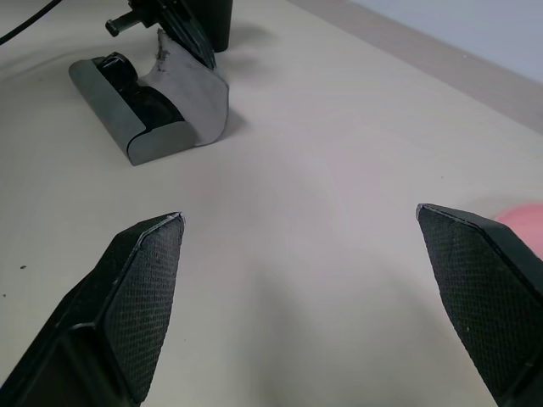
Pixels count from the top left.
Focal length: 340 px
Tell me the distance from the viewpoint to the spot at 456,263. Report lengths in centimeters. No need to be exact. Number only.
8

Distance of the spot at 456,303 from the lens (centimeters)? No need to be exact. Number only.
8

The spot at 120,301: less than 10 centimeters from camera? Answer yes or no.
yes

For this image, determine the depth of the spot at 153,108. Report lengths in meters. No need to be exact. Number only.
0.29

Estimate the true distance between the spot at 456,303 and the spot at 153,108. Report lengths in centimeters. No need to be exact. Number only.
28

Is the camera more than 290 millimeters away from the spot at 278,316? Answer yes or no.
no

